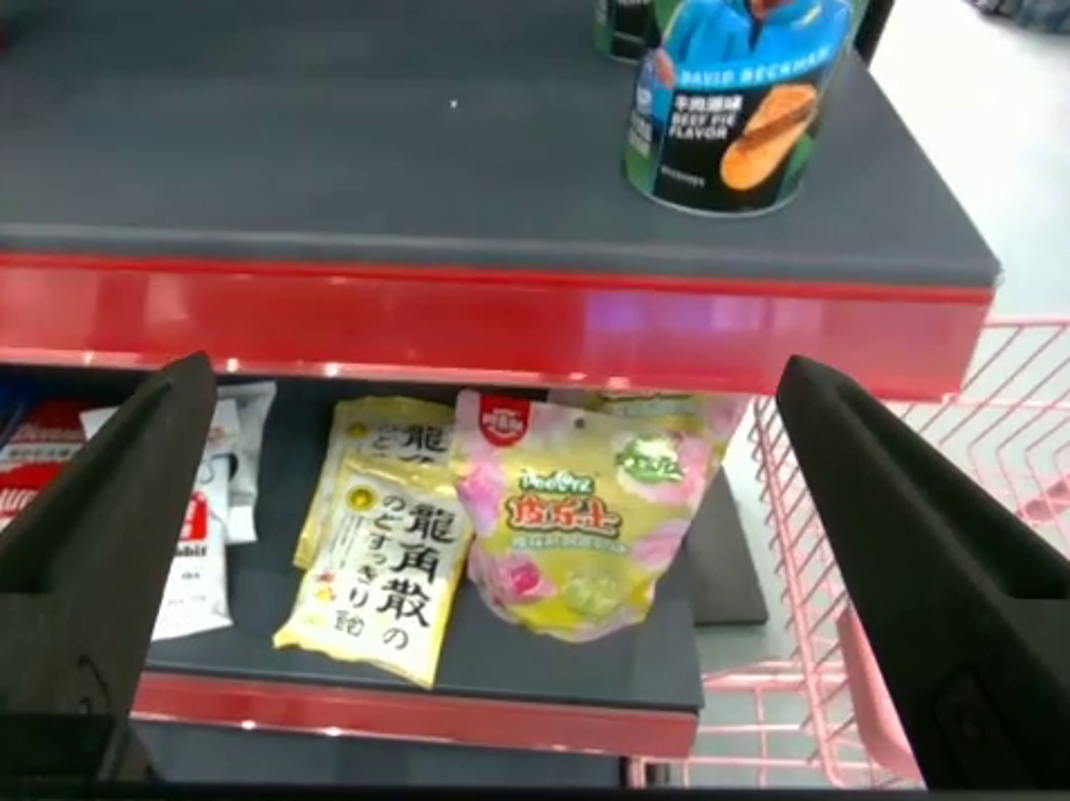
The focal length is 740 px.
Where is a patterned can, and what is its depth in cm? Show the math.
Pixel: (734, 102)
Edge pixels: (648, 63), (812, 122)
Span in the image = √((812 − 648)² + (122 − 63)²) = 174 px
Actual span ≈ 5.6 cm
Distance from the camera = focal length × actual span ÷ span in the image = 740 × 5.6 ÷ 174 = 23.8 cm
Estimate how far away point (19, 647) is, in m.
0.070
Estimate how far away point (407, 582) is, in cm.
60.2
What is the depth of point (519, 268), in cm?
25.2
